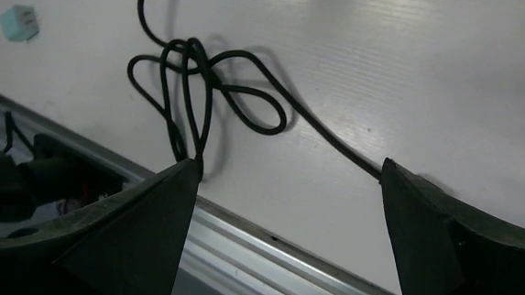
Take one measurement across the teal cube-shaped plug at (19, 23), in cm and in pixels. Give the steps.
Physical size: about 4.8 cm
Edge pixels: (13, 7), (25, 40)
Apparent size = sqrt((25 - 13)^2 + (40 - 7)^2) = 35 px
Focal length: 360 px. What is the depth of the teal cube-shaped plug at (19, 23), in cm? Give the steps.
Distance = focal length * physical size / apparent size = 360 * 4.8 / 35 = 49.4 cm
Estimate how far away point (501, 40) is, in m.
0.258
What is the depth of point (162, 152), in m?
0.440
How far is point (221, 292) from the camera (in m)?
0.420
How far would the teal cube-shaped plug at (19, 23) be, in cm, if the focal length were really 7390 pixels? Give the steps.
Distance = focal length * physical size / apparent size = 7390 * 4.8 / 35 = 1013.5 cm
